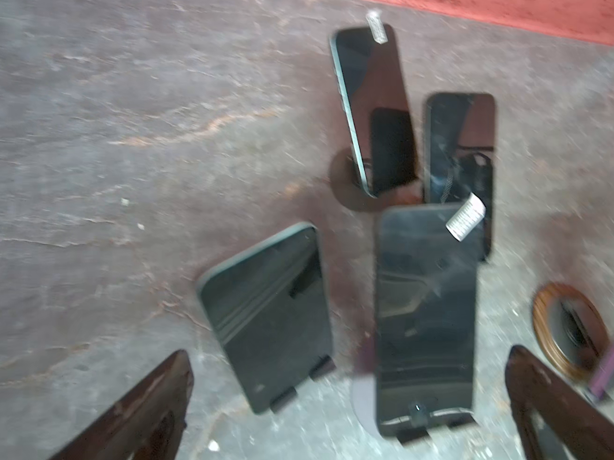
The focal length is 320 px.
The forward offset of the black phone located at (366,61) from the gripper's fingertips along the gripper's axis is 0.25 m.
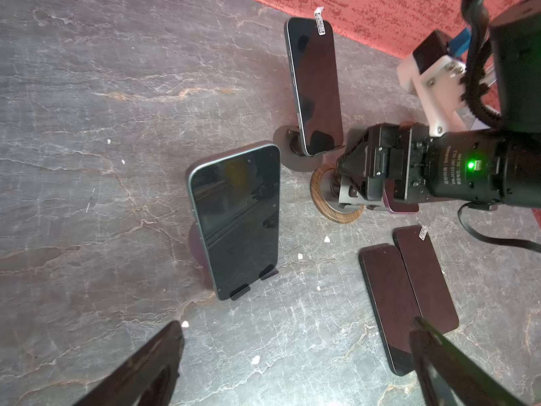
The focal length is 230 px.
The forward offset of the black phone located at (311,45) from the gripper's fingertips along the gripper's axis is 0.26 m.
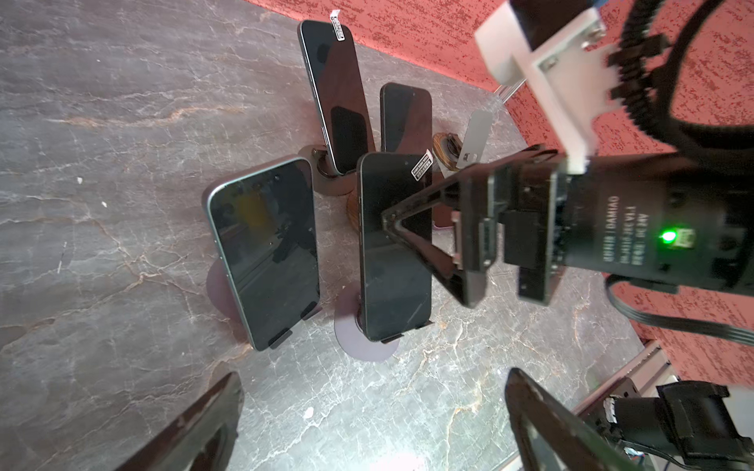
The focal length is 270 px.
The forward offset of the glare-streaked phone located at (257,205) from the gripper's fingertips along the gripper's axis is 0.09 m.
